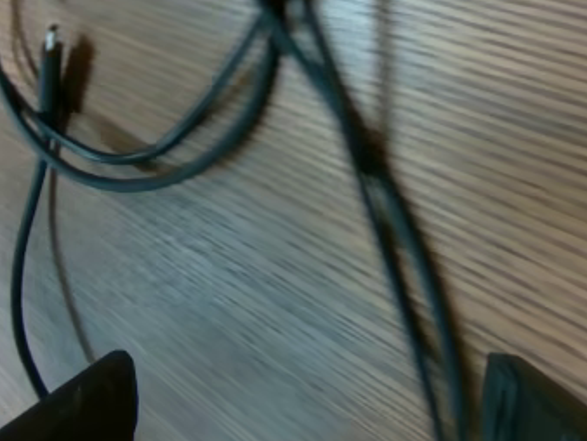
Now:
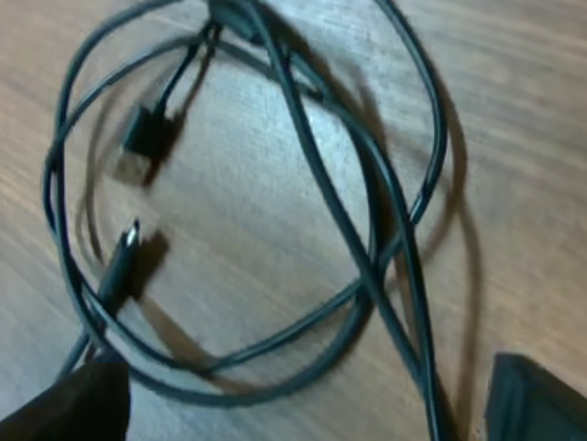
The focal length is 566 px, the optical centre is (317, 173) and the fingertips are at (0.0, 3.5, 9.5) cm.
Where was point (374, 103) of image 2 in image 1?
out of view
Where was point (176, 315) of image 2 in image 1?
[113, 114]
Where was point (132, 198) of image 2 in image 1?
[51, 7]
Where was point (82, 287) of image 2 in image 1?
[24, 109]
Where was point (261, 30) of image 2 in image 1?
out of view
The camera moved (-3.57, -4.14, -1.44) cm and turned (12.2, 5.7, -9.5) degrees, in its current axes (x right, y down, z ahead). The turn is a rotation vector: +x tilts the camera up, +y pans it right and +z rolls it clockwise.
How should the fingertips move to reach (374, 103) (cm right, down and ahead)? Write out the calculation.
In image 1: out of view, so can't triangulate
Depth ≈ 16.8 cm
Right of the camera = (x - centre x) * depth / focal length = (374 - 317) * 16.8 / 566 = 1.7 cm
Down from the camera = (y - centre y) * depth / focal length = (103 - 173) * 16.8 / 566 = -2.1 cm
From the fingertips = (right, down, depth) - fingertips = (1.7, -2.1, 16.8) - (0.0, 3.5, 9.5) = (1.7, -5.6, 7.3) cm
Between the fingers? no
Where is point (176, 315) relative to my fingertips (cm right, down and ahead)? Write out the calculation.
In image 1: (113, 114)
Lens distortion: small
Corrected for the turn = (113, 114) rotated by (-12.2, -5.7, 9.5) degrees = (51, 196)
Shift in x = 51 - 176 = -125 px
Pixels from centre = 51 - 317 = -266 px
Depth = (focal length * move right - pixels from centre * move ahead) / shift = (566 * (-3.57) - (-266) * (-1.44)) / (-125) = (-2020.62 - 383.04) / (-125) = -2403.66 / (-125) = 19.2 cm
Right of the camera = (x - centre x) * depth / focal length = (176 - 317) * 19.2 / 566 = -4.8 cm
Down from the camera = (y - centre y) * depth / focal length = (315 - 173) * 19.2 / 566 = 4.8 cm
From the fingertips = (right, down, depth) - fingertips = (-4.8, 4.8, 19.2) - (0.0, 3.5, 9.5) = (-4.8, 1.3, 9.7) cm
Between the fingers? no
